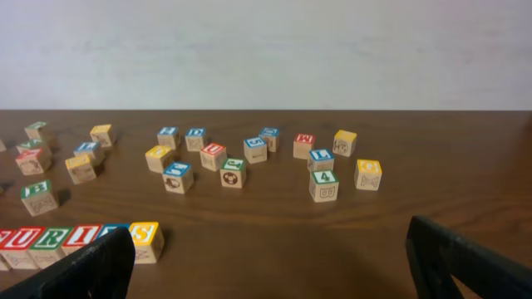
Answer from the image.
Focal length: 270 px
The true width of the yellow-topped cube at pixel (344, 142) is 3.4 cm.
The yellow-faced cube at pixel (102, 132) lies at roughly 47.9 cm from the camera.
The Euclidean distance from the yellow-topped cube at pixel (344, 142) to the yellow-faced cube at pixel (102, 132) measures 42.1 cm.
